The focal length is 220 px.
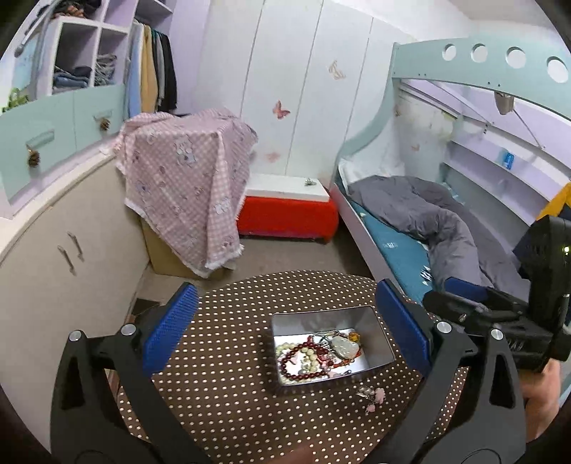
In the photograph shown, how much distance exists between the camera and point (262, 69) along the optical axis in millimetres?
1234

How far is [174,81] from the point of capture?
3.399 ft

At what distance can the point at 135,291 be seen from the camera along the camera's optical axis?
92.2cm

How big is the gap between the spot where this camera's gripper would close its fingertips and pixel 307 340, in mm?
208

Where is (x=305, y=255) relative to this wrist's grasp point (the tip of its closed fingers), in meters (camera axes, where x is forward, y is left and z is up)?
(1.397, -0.129, -0.201)

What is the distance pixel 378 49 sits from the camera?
46.56 inches

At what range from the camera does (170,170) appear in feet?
2.69

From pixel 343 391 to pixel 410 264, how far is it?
88.0 cm

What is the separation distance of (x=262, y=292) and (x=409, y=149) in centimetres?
188.5

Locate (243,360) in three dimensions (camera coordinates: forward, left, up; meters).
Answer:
(0.248, 0.057, -0.185)

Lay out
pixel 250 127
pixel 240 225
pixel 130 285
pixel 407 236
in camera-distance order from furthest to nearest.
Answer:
pixel 240 225 → pixel 250 127 → pixel 407 236 → pixel 130 285

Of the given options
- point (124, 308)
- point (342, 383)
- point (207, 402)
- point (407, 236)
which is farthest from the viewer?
point (407, 236)

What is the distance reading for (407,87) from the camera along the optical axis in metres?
1.34

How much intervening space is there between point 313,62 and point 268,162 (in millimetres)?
820

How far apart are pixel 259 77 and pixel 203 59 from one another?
1.372ft

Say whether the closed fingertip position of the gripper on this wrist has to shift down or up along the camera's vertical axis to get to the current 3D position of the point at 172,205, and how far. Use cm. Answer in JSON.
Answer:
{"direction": "up", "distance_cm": 10.5}

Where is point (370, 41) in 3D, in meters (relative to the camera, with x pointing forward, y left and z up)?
(1.149, -0.620, 1.330)

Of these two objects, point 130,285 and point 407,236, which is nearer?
point 130,285

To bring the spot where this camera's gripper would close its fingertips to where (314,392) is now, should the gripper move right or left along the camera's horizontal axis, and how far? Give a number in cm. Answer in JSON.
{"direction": "right", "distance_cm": 3.5}

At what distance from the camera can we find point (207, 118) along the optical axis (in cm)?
107.6

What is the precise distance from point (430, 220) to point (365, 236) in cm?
38.4

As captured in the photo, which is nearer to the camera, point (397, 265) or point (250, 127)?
point (397, 265)

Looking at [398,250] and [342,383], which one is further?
[398,250]

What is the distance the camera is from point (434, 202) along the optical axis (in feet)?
4.34

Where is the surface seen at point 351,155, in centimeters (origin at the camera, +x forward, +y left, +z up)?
(162.0, -50.2, 51.1)

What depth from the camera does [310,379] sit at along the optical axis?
23.1cm

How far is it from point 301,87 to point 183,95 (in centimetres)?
80.2
